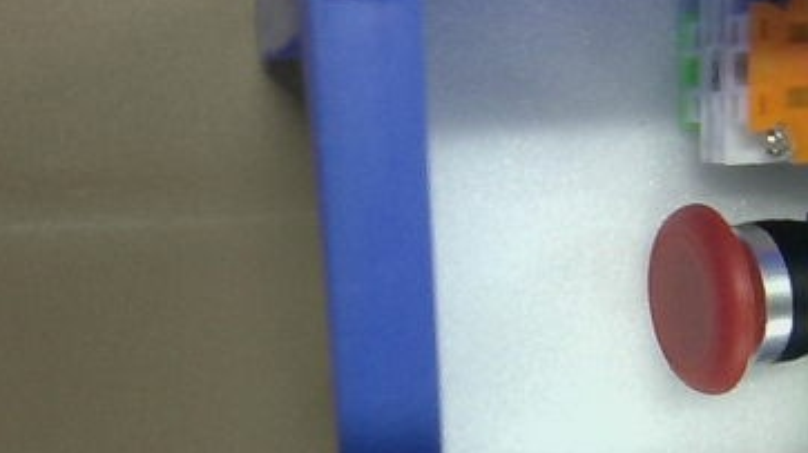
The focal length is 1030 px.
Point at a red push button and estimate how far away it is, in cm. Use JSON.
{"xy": [717, 300], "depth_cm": 19.9}
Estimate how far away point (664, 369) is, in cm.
23.3
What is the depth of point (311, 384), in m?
0.24
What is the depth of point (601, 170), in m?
0.22
